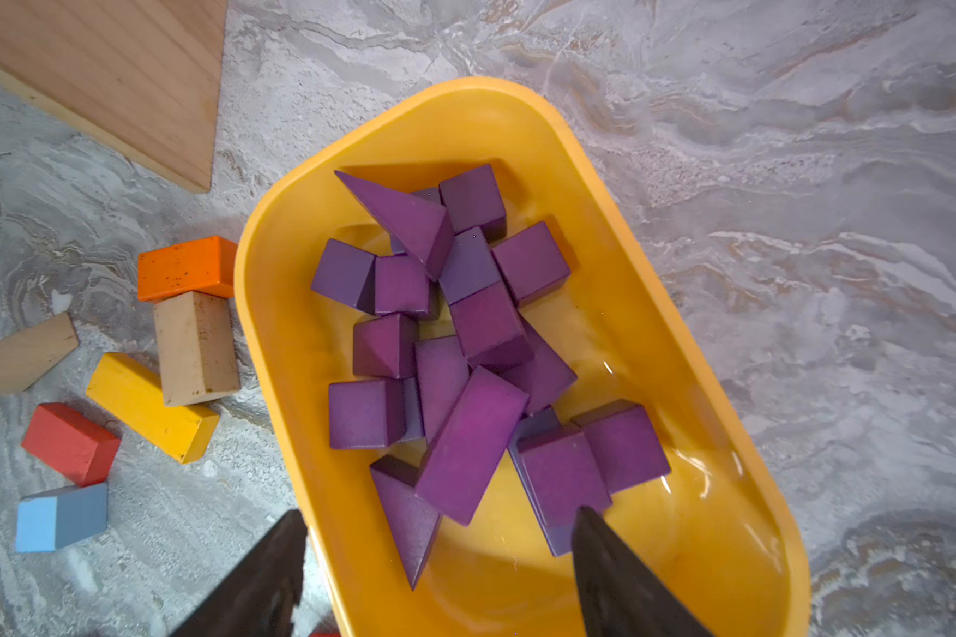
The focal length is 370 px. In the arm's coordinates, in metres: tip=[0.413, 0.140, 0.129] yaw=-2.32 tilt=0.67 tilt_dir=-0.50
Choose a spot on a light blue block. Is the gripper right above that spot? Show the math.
Light blue block: pixel (63, 516)
Spot straight below the gripper: (465, 470)
Offset right in the image: about -0.246 m
Offset up in the image: about -0.039 m
Image right, in the arm's axes = (cos(yaw), sin(yaw)) = (cos(-2.32), sin(-2.32)) = (-0.681, -0.732)
Image up, in the arm's axes = (-sin(yaw), cos(yaw)) = (0.732, -0.681)
Move = offset right * image right + offset up * image up = -0.246 * (-0.681, -0.732) + (-0.039) * (0.732, -0.681) = (0.139, 0.207) m
Target = tip + move = (0.413, 0.140) + (0.139, 0.207) = (0.552, 0.347) m
Distance to move = sqrt(0.139^2 + 0.207^2) = 0.249 m
Lined up (within 0.02 m)? 0.249 >= 0.02, so no
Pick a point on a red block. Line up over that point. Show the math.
Red block: pixel (67, 442)
Spot straight below the gripper: (465, 470)
Offset right in the image: about -0.266 m
Offset up in the image: about 0.000 m
Image right, in the arm's axes = (cos(yaw), sin(yaw)) = (cos(-2.32), sin(-2.32)) = (-0.681, -0.732)
Image up, in the arm's axes = (-sin(yaw), cos(yaw)) = (0.732, -0.681)
Move = offset right * image right + offset up * image up = -0.266 * (-0.681, -0.732) + 0.000 * (0.732, -0.681) = (0.181, 0.195) m
Target = tip + move = (0.413, 0.140) + (0.181, 0.195) = (0.594, 0.335) m
Distance to move = sqrt(0.181^2 + 0.195^2) = 0.266 m
Lined up before moving (within 0.02 m)? 0.266 >= 0.02, so no
